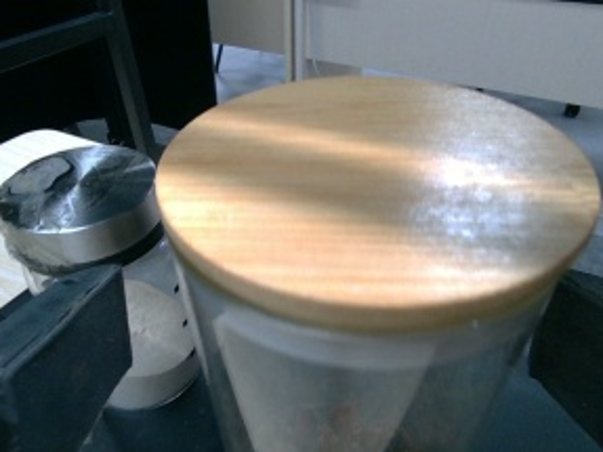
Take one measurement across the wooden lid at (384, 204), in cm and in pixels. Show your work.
Physical size: about 5.9 cm
Edges: (160, 204), (597, 204)
Size in pixels = 597 - 160 = 437 px
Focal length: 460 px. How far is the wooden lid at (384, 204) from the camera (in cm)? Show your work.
Distance = focal length * physical size / size in pixels = 460 * 5.9 / 437 = 6.2 cm
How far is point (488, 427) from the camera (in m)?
0.202
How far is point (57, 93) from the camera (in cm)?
113.6
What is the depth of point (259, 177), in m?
0.069
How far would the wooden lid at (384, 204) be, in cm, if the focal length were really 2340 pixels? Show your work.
Distance = focal length * physical size / size in pixels = 2340 * 5.9 / 437 = 31.6 cm
